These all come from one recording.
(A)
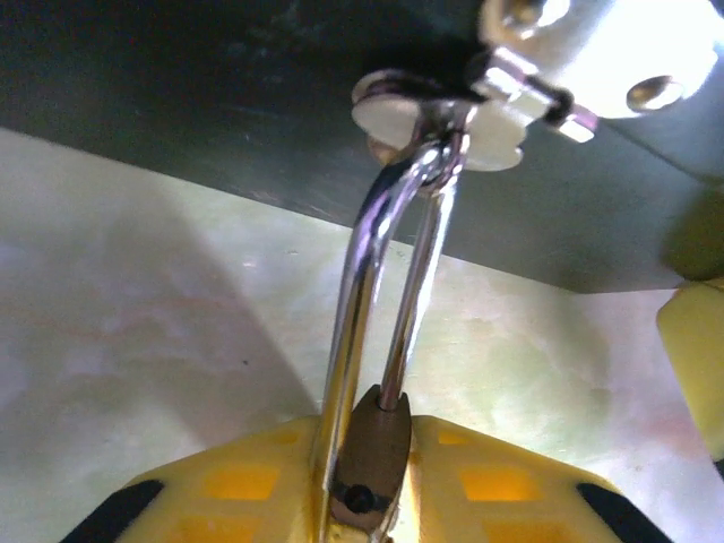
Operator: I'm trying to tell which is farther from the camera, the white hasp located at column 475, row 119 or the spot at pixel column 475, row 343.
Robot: The spot at pixel column 475, row 343.
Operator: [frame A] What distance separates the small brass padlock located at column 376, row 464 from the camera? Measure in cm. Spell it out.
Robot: Eight centimetres.
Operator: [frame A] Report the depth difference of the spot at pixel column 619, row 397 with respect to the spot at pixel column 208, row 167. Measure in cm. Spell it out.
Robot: Eight centimetres.
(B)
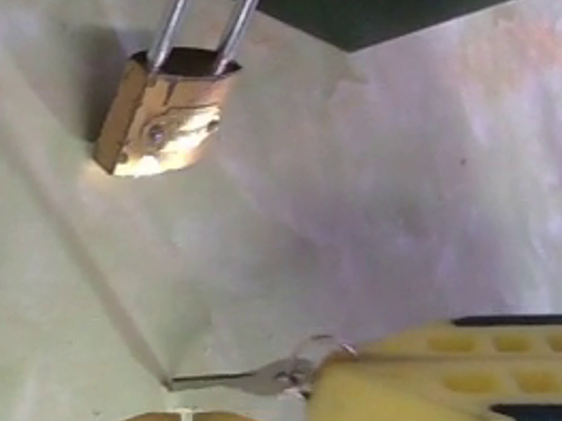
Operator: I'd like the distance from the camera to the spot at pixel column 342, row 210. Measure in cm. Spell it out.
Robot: Twenty-six centimetres.
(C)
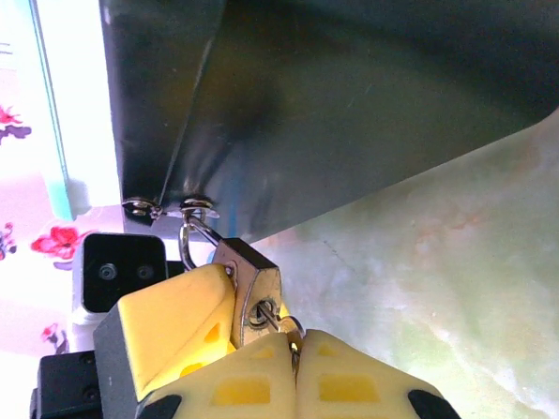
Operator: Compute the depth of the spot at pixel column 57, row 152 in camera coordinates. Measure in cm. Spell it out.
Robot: Thirty-four centimetres.
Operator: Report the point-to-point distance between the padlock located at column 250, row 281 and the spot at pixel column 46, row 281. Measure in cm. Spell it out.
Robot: Seventy-three centimetres.
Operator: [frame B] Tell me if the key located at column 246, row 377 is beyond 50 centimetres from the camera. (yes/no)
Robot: No.
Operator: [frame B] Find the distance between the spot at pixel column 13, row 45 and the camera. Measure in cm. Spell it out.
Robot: Seventeen centimetres.
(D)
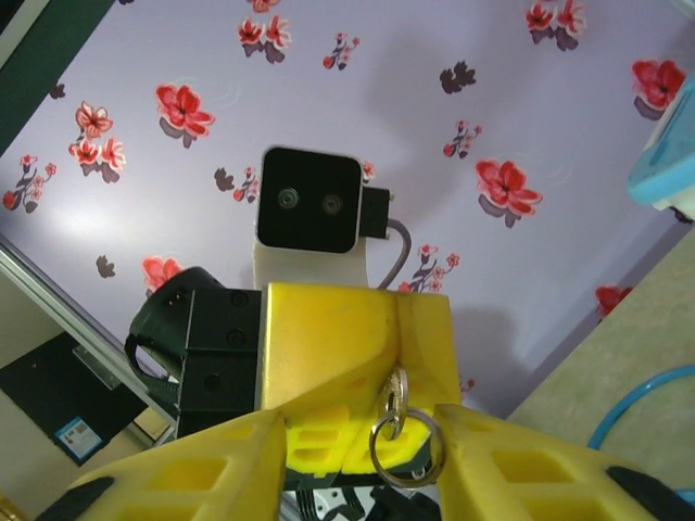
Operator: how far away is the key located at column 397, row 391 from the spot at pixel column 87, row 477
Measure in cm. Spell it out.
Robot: Five centimetres.
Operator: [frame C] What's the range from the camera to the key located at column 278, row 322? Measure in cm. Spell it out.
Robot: Eleven centimetres.
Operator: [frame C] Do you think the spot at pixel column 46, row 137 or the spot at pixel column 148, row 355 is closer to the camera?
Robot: The spot at pixel column 148, row 355.
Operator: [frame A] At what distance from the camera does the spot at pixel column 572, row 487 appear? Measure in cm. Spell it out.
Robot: Six centimetres.
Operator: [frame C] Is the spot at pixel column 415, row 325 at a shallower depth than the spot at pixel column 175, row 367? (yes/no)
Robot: No.
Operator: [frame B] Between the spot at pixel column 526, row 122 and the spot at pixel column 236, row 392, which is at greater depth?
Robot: The spot at pixel column 526, row 122.
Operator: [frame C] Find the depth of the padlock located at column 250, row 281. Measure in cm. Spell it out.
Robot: Ten centimetres.
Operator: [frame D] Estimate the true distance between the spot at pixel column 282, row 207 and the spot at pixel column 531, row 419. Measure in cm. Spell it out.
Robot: Fifty-four centimetres.
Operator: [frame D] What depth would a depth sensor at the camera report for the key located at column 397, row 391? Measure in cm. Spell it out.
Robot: Nine centimetres.
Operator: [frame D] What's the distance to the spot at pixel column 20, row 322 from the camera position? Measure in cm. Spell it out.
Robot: Ninety-one centimetres.
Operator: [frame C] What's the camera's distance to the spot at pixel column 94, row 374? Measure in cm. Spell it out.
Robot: Fifteen centimetres.
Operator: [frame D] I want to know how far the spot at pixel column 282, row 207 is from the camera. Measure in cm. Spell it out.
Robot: Seventeen centimetres.
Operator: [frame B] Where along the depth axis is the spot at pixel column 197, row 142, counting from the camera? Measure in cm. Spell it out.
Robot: Nineteen centimetres.
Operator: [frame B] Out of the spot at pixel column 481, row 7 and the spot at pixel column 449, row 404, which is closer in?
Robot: The spot at pixel column 449, row 404.
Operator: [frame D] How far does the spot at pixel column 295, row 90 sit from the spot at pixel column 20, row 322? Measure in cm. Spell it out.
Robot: Seventy-nine centimetres.
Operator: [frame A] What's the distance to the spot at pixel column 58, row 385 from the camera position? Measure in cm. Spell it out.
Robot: Eight centimetres.
